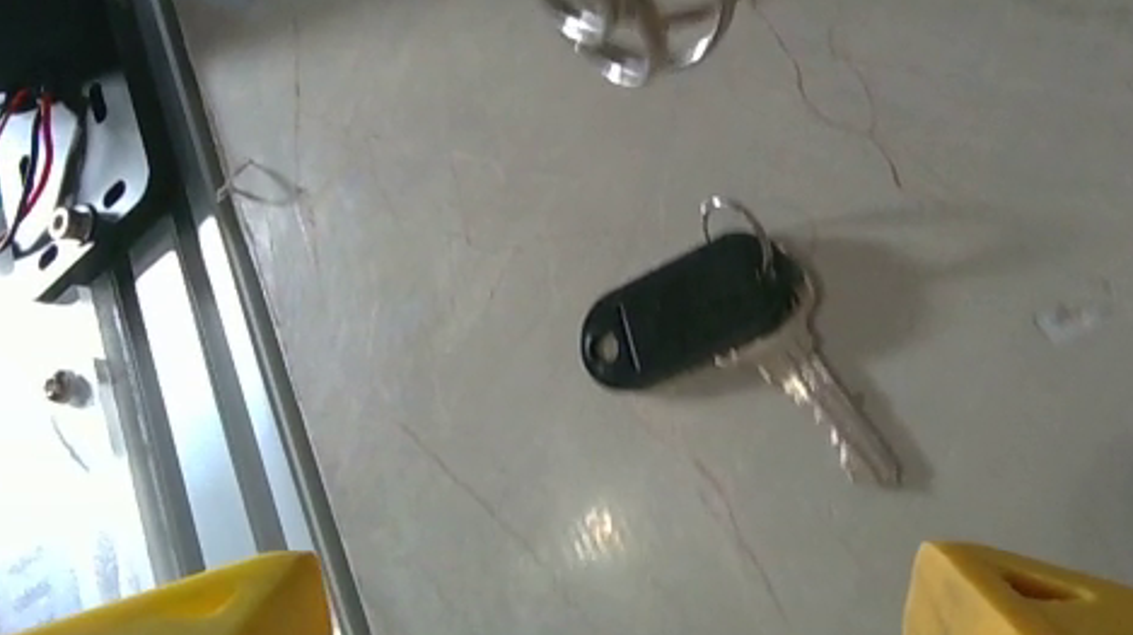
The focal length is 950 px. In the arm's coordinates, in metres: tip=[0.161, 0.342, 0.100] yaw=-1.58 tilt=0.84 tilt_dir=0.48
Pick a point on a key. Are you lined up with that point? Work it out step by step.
Key: pixel (713, 319)
Where the gripper would land, going straight down: (847, 550)
Offset right in the picture ≈ -0.021 m
Offset up in the picture ≈ 0.043 m
Picture right, in the arm's axes = (cos(yaw), sin(yaw)) = (cos(-1.58), sin(-1.58)) = (-0.009, -1.000)
Picture up, in the arm's axes = (-sin(yaw), cos(yaw)) = (1.000, -0.009)
Move = offset right · picture right + offset up · picture up = -0.021 · (-0.009, -1.000) + 0.043 · (1.000, -0.009) = (0.043, 0.021) m
Goal = tip + move = (0.161, 0.342) + (0.043, 0.021) = (0.204, 0.363) m
Length of the move = √(0.043² + 0.021²) = 0.048 m
Lined up (within 0.02 m)? 0.048 ≥ 0.02, so no
